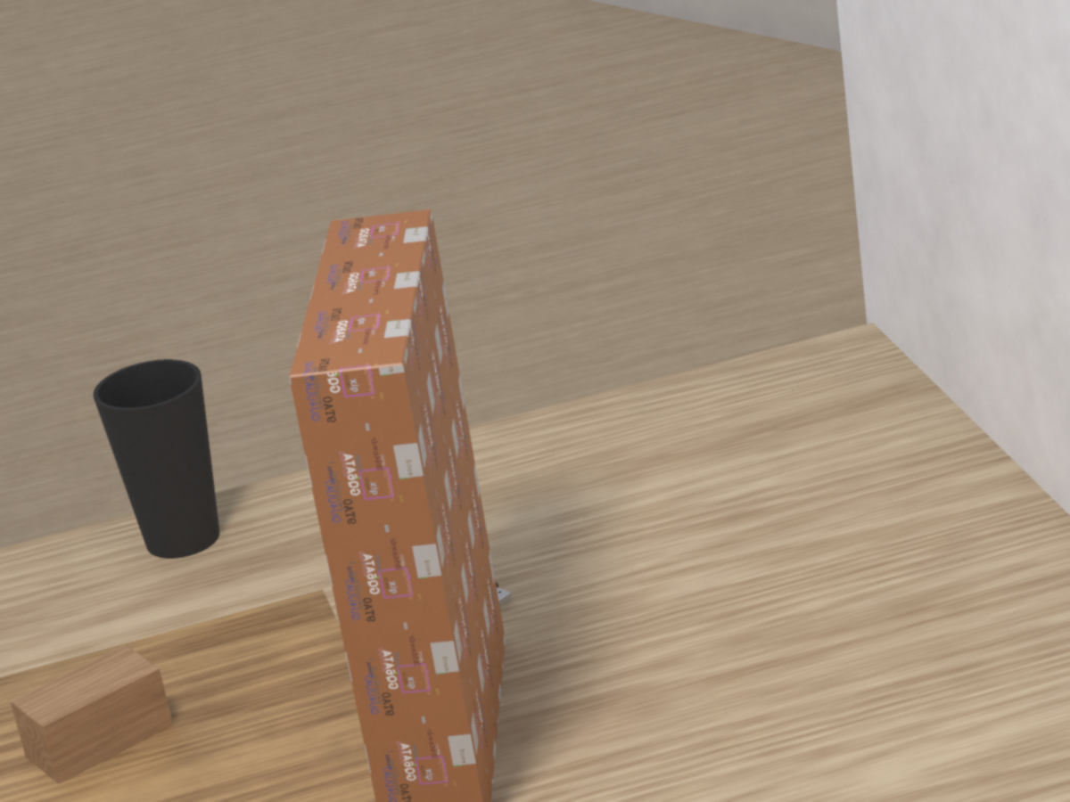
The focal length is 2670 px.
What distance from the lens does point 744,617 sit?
1.52 metres

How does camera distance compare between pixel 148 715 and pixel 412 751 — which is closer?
pixel 412 751

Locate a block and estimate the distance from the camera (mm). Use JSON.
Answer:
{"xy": [92, 713], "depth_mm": 1462}

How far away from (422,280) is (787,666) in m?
0.31

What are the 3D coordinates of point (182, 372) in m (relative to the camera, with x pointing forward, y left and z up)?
(1.665, 0.220, 0.018)

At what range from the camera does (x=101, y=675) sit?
1.48m

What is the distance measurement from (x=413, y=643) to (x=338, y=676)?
21.3 cm

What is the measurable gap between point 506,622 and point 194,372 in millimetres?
264

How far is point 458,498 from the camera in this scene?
1.39 m

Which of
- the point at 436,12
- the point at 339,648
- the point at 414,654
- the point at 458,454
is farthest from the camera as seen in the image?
the point at 436,12

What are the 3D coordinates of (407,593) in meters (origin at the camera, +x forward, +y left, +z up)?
(1.304, 0.062, -0.094)

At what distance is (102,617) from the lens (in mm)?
1618

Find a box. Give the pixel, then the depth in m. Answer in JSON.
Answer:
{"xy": [401, 510], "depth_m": 1.282}

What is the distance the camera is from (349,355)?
1262 mm

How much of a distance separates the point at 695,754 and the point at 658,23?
346.6 centimetres

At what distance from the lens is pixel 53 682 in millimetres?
1483

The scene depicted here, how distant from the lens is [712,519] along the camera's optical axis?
1620 millimetres

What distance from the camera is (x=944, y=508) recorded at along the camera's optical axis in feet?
5.23

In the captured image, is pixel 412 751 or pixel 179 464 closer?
pixel 412 751
